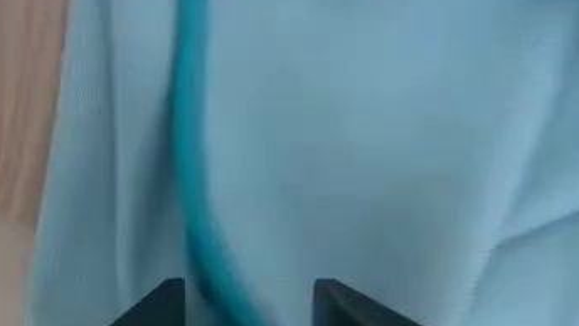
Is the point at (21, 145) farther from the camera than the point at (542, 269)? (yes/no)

No.

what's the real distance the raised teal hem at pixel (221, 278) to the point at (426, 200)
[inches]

Roughly 2 in.

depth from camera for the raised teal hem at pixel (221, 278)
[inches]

Roughly 5 in.

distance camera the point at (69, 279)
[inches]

Roughly 5 in.

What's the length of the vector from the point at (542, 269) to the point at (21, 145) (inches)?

Roughly 5 in.

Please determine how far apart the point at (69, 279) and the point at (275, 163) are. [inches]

Roughly 2 in.

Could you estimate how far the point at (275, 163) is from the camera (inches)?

Roughly 5 in.

